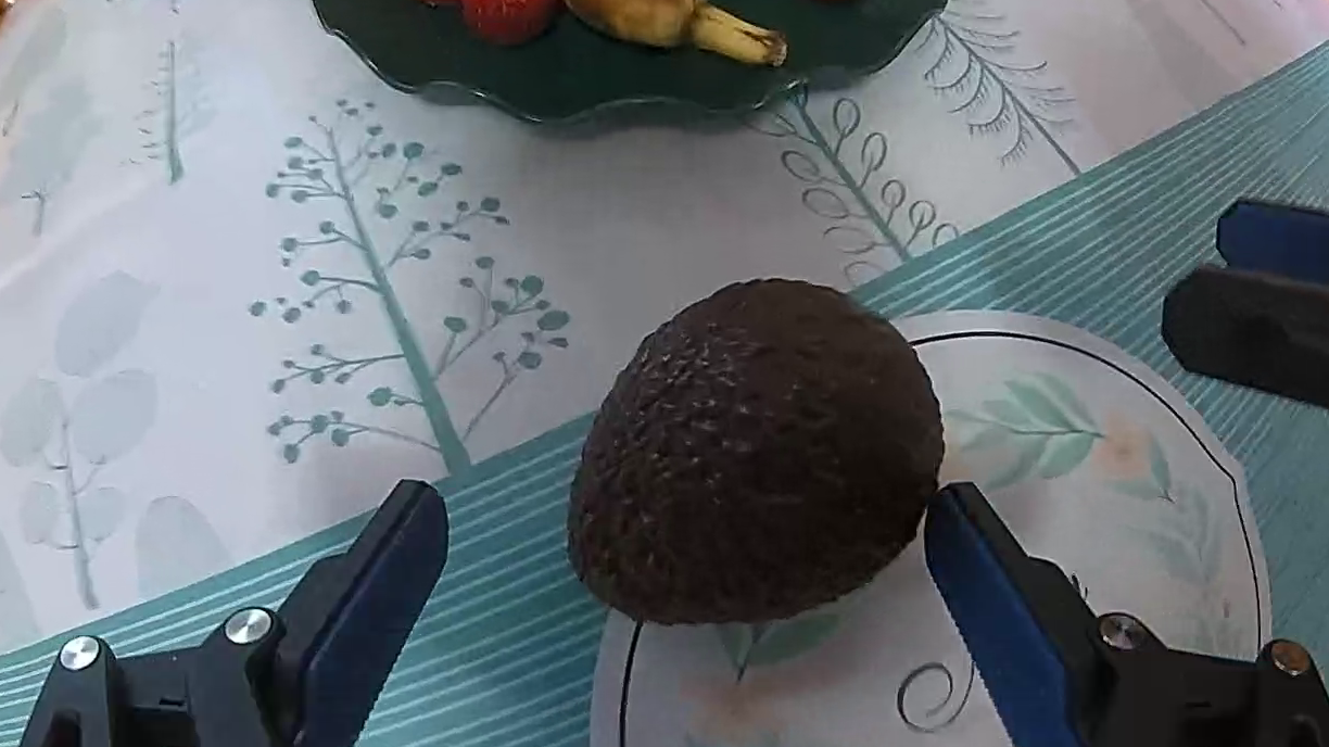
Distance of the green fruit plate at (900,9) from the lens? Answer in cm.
19.3
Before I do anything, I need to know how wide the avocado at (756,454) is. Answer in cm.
6.2
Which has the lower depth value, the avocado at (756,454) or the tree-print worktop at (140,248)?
avocado
